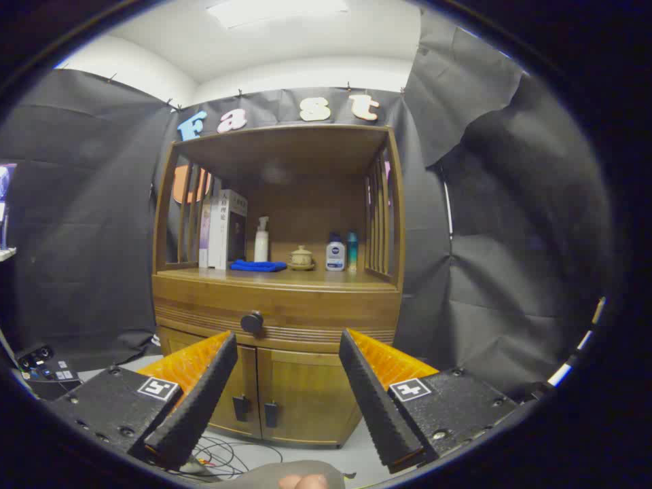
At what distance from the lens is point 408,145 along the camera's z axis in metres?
1.080

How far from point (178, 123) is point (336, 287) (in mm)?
1813

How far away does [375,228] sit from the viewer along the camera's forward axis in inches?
23.75

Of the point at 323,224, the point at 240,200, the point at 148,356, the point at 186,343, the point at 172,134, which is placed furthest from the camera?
the point at 172,134

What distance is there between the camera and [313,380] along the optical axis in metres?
0.379

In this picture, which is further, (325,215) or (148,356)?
(148,356)

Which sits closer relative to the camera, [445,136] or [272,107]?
[445,136]

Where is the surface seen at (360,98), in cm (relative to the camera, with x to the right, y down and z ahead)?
(28.2, -111.3, 113.3)

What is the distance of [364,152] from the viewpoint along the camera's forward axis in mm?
542

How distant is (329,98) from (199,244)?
1.323 m

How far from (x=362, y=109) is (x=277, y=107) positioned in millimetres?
556

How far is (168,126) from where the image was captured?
108.2 centimetres

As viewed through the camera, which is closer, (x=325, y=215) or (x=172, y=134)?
(x=325, y=215)

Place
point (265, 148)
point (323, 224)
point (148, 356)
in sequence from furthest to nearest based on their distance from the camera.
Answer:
point (148, 356)
point (323, 224)
point (265, 148)

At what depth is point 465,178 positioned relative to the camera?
2.688ft

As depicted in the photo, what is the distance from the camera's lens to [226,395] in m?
0.375

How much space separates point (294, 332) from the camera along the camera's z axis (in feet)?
1.267

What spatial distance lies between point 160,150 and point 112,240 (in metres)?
0.787

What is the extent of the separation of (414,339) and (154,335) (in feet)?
5.432

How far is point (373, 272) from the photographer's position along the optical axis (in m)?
0.602

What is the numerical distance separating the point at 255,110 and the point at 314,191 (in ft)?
3.298

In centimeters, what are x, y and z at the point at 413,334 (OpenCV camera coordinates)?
(47.3, 52.0, 97.4)

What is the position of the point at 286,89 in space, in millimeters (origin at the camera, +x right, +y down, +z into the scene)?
(-220, -1285, 1158)
